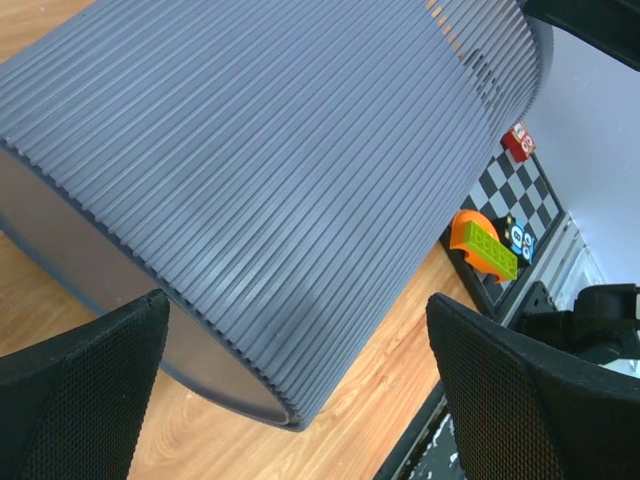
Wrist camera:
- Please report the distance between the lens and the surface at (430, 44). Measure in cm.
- Approximately 22.8 centimetres
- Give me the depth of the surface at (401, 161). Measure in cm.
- Approximately 20.6 centimetres
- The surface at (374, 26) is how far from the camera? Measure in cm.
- Approximately 21.0 centimetres
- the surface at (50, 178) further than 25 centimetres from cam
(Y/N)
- N
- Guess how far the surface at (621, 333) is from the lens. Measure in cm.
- Approximately 49.6 centimetres
